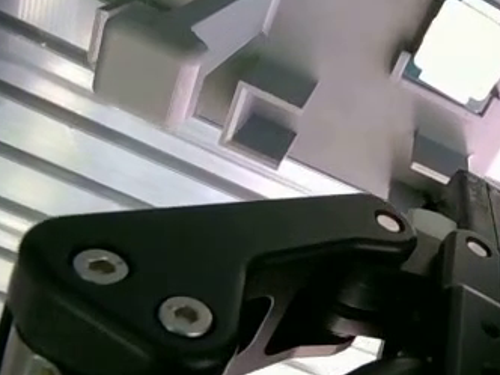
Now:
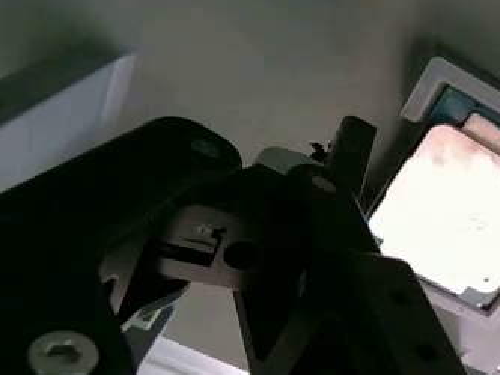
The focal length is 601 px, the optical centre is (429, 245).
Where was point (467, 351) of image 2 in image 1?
[472, 153]
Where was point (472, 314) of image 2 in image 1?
[472, 116]
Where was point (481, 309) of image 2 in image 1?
[477, 114]
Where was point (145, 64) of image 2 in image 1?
out of view
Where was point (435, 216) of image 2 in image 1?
[449, 51]
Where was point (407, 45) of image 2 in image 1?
out of view
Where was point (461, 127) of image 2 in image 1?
out of view
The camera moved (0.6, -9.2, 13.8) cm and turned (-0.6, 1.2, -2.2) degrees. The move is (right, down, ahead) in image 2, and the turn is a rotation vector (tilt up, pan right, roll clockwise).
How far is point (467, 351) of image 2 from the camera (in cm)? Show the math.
Match in image 1: (472, 153)
Lens distortion: small
Without the rotation = (472, 153) rotated by (0.6, -1.2, 2.2) degrees = (463, 148)
Shift in y = 148 - 351 = -203 px
Pixels from centre = 148 - 245 = -97 px
Depth = (focal length × move down - pixels from centre × move ahead) / shift = (601 × (-9.2) - (-97) × 13.8) / (-203) = (-5529.2 - (-1338.6)) / (-203) = -4190.6 / (-203) = 20.6 cm
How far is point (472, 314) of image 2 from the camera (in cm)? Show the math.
Match in image 1: (472, 116)
Lens distortion: small
Without the rotation = (472, 116) rotated by (0.6, -1.2, 2.2) degrees = (464, 111)
Shift in y = 111 - 314 = -203 px
Pixels from centre = 111 - 245 = -134 px
Depth = (focal length × move down - pixels from centre × move ahead) / shift = (601 × (-9.2) - (-134) × 13.8) / (-203) = (-5529.2 - (-1849.2)) / (-203) = -3680 / (-203) = 18.1 cm
